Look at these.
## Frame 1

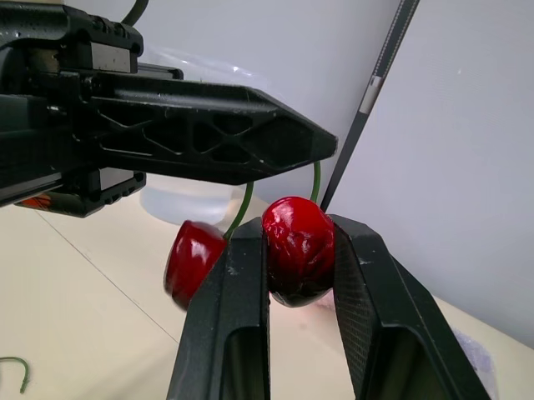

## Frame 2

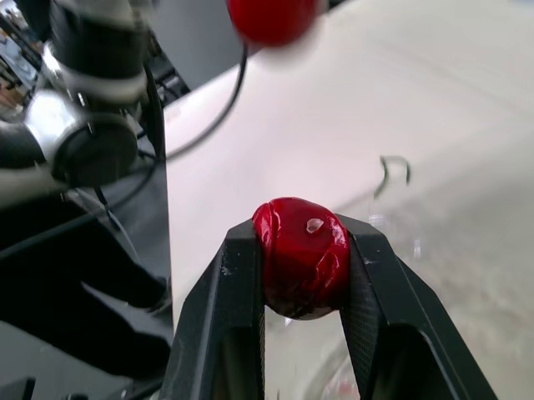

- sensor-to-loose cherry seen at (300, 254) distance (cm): 7.2
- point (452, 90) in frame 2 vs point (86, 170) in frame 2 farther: point (452, 90) in frame 2
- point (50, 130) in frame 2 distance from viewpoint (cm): 22.5
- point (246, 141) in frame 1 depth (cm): 9.2
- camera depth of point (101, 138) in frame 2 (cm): 23.0
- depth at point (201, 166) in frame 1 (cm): 9.6
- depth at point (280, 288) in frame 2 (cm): 7.4
